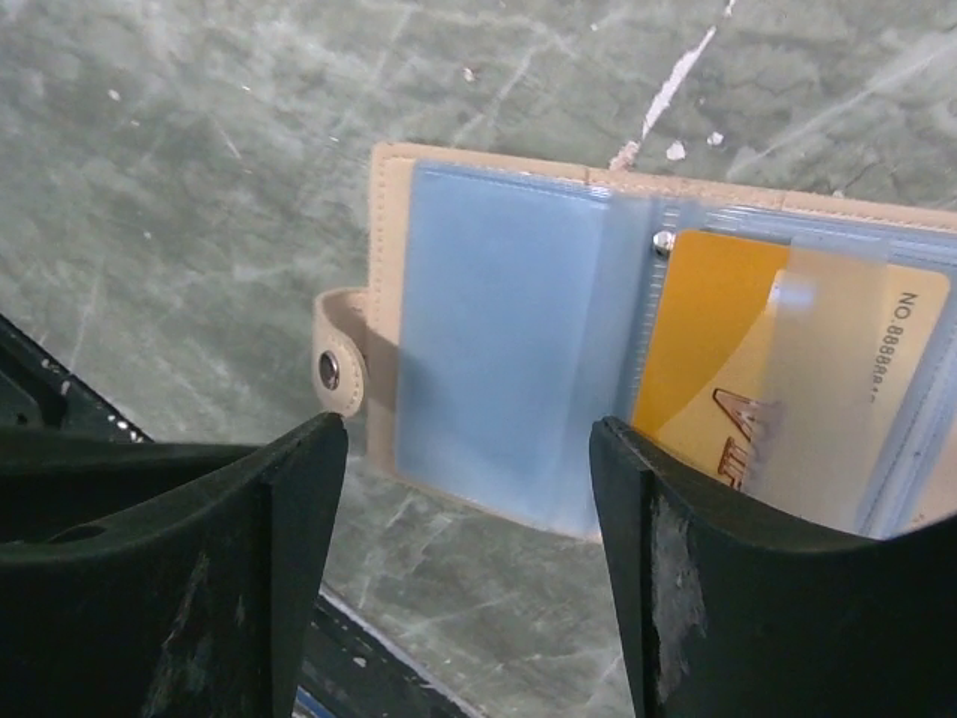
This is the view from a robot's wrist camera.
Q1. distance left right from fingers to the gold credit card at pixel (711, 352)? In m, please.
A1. Estimate: 0.054 m right.

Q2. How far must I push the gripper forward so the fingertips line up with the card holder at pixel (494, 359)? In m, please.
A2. 0.019 m or so.

